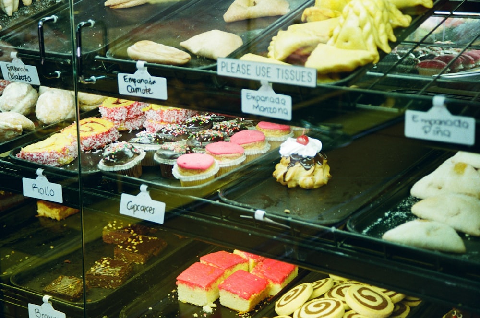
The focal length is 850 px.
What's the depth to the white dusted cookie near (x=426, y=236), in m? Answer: 1.308 m
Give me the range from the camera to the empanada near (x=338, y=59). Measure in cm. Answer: 129.6 cm
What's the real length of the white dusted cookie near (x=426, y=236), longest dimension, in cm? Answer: 11.8 cm
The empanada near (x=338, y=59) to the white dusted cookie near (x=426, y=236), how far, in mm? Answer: 304 mm
